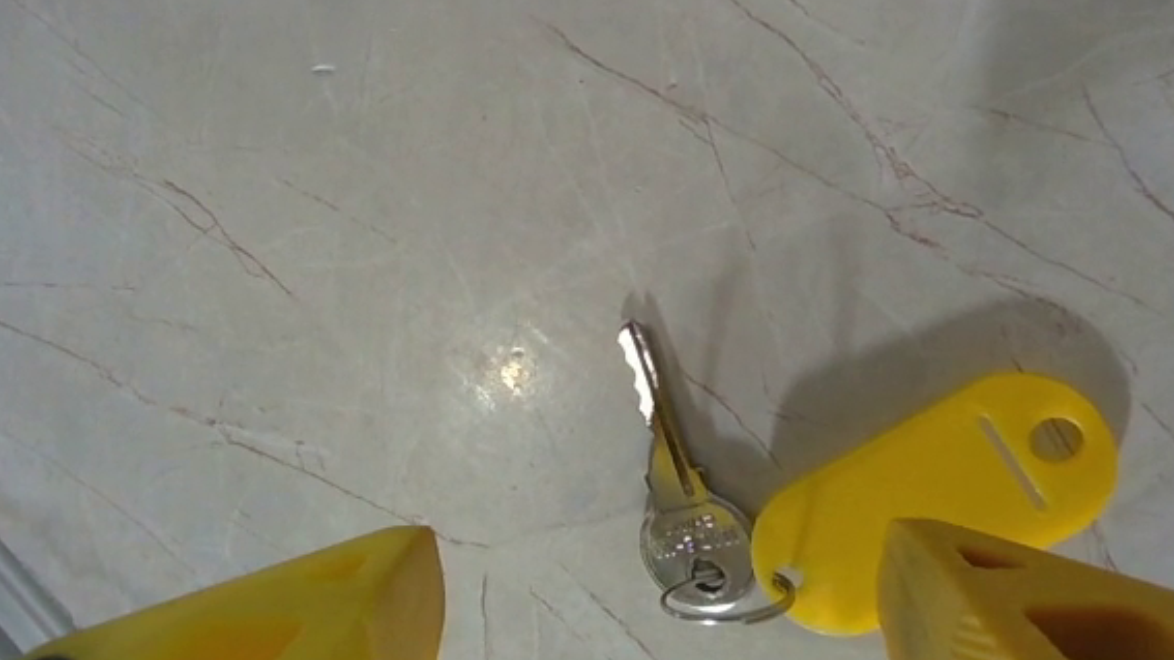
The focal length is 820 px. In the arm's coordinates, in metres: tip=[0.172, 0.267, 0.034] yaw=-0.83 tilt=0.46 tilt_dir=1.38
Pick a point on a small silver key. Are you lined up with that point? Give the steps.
Small silver key: at (692, 530)
Going straight down, the gripper lands at: (705, 494)
Error right in the picture ≈ -0.002 m
Error up in the picture ≈ -0.005 m
Picture right, in the arm's axes = (cos(yaw), sin(yaw)) = (cos(-0.83), sin(-0.83)) = (0.675, -0.738)
Picture up, in the arm's axes = (-sin(yaw), cos(yaw)) = (0.738, 0.675)
Move = error right × picture right + error up × picture up = -0.002 × (0.675, -0.738) + (-0.005) × (0.738, 0.675) = (-0.005, -0.002) m
Target = tip + move = (0.172, 0.267) + (-0.005, -0.002) = (0.167, 0.265) m
Distance to move = √((-0.005)² + (-0.002)²) = 0.005 m
Lined up (within 0.02 m)? 0.005 < 0.02, so yes
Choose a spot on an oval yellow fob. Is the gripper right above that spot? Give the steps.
Oval yellow fob: at (1015, 458)
Going straight down, the gripper lands at: (705, 494)
Error right in the picture ≈ 0.041 m
Error up in the picture ≈ 0.010 m
Picture right, in the arm's axes = (cos(yaw), sin(yaw)) = (cos(-0.83), sin(-0.83)) = (0.675, -0.738)
Picture up, in the arm's axes = (-sin(yaw), cos(yaw)) = (0.738, 0.675)
Move = error right × picture right + error up × picture up = 0.041 × (0.675, -0.738) + 0.010 × (0.738, 0.675) = (0.035, -0.024) m
Target = tip + move = (0.172, 0.267) + (0.035, -0.024) = (0.207, 0.243) m
Distance to move = √(0.035² + (-0.024)²) = 0.042 m
Lined up (within 0.02 m)? 0.042 ≥ 0.02, so no
